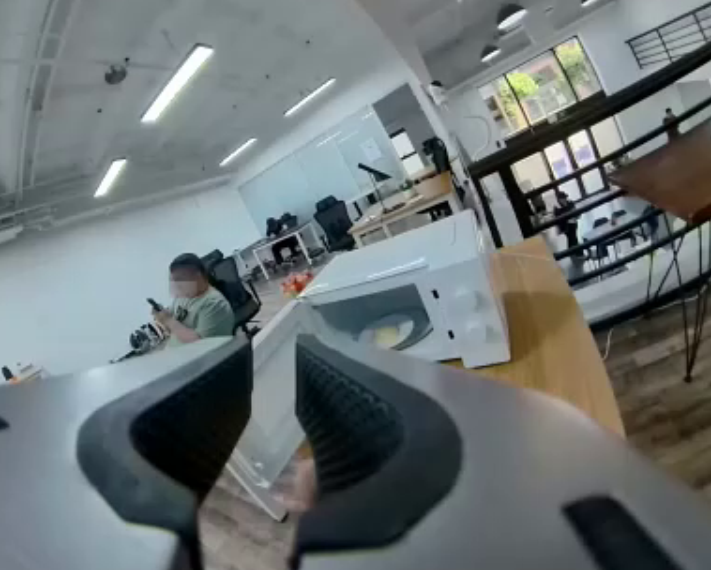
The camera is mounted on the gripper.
<question>Where in the image can you see a plate?</question>
<answer>(394,330)</answer>
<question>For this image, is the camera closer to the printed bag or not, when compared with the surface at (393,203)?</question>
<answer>This photo doesn't show any printed bag.</answer>
<question>What's the 3D distance the surface at (40,184) to the surface at (14,184)?</question>
<answer>It comes to 0.85m.</answer>
<question>What's the distance to the surface at (261,164) from the camera position?</question>
<answer>Maybe 5.55m.</answer>
<question>Find a microwave. Give the pixel, then the depth in metres.</question>
<answer>(436,272), 0.55m</answer>
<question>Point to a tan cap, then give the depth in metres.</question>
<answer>This image doesn't seem to have a tan cap in it.</answer>
